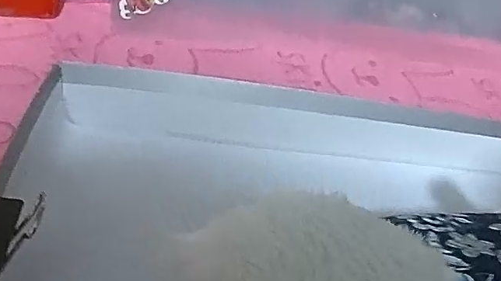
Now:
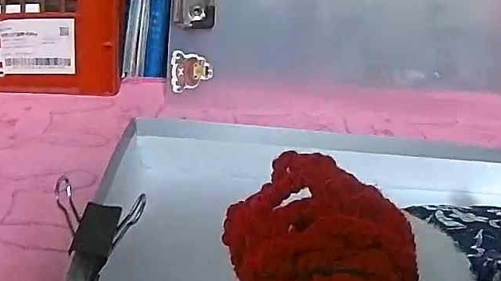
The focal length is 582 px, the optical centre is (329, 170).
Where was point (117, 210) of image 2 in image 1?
[17, 206]
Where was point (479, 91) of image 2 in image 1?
[480, 36]
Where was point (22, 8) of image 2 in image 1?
out of view
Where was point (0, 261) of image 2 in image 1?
out of view
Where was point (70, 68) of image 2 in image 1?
out of view
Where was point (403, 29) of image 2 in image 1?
out of view
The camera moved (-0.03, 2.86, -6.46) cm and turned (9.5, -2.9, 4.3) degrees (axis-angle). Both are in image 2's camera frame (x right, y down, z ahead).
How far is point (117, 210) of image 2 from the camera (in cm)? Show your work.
In image 1: (17, 206)
Lens distortion: too large to triangulate
Estimated depth ~ 22.6 cm
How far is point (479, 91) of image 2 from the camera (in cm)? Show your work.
In image 1: (480, 36)
Lens distortion: too large to triangulate
Estimated depth ~ 49.4 cm
